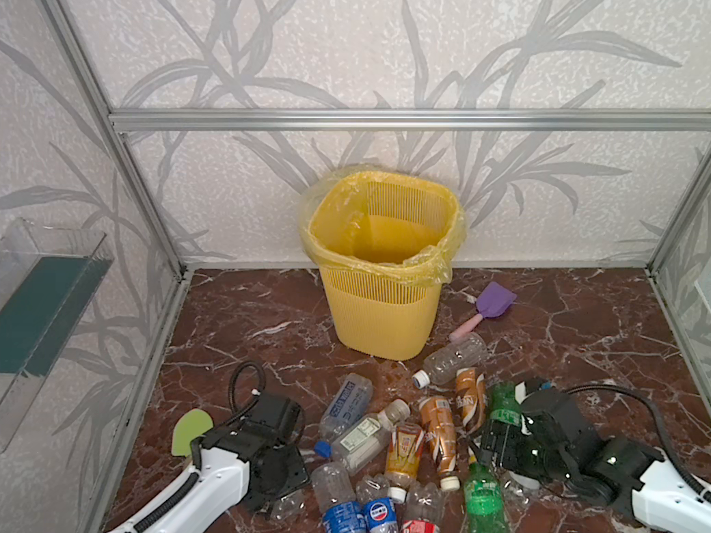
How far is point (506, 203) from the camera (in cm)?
115.5
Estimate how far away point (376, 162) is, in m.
1.069
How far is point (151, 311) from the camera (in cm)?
118.1
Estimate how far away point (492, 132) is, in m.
1.022
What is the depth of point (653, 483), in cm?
54.9
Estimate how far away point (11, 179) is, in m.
0.752
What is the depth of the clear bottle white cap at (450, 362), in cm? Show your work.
Endpoints: (413, 382), (486, 343)
Actual size ≈ 17.5 cm
Size in pixels = √((486 - 413)² + (382 - 343)²) = 83 px
Focal length ≈ 500 px
Depth = focal length × actual size / size in pixels = 500 × 17.5 / 83 = 105.4 cm
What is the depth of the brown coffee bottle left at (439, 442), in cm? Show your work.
Endpoints: (436, 395), (442, 489)
Actual size ≈ 16.4 cm
Size in pixels = √((442 - 436)² + (489 - 395)²) = 94 px
Depth = focal length × actual size / size in pixels = 500 × 16.4 / 94 = 87.2 cm
